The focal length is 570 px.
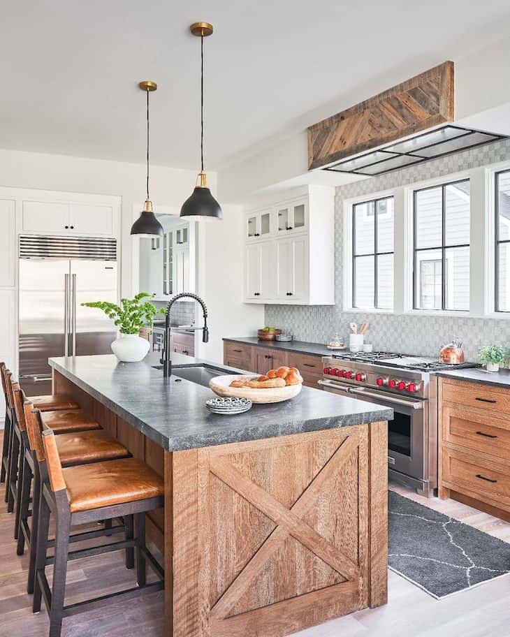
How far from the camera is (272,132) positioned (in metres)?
5.30

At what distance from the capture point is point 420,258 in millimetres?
4992

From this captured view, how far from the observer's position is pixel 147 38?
342cm

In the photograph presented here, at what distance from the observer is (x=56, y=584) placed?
2146mm

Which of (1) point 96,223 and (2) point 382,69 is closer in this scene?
(2) point 382,69

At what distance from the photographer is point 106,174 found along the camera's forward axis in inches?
254

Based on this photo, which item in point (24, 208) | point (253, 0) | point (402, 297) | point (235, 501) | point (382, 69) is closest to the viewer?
point (235, 501)

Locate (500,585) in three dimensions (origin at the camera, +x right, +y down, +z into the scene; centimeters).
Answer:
(118, 129, 274)

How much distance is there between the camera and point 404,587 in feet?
8.93

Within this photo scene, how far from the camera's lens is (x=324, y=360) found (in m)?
4.93

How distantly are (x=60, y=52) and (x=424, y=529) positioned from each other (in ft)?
12.2

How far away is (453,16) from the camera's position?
10.2 ft

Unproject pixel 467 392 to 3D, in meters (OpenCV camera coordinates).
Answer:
(1.38, 0.48, 3.71)

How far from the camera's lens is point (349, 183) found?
566cm

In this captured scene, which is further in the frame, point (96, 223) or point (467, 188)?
point (96, 223)

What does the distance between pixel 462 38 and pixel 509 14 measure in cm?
30

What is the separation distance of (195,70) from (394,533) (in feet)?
10.6

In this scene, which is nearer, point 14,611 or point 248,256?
point 14,611

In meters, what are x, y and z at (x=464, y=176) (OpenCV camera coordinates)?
(1.63, -1.10, 4.42)

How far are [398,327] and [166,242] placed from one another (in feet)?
16.5

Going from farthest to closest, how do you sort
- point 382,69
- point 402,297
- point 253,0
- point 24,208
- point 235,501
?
1. point 24,208
2. point 402,297
3. point 382,69
4. point 253,0
5. point 235,501

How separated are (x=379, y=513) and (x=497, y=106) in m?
2.41

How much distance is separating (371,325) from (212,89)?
262cm
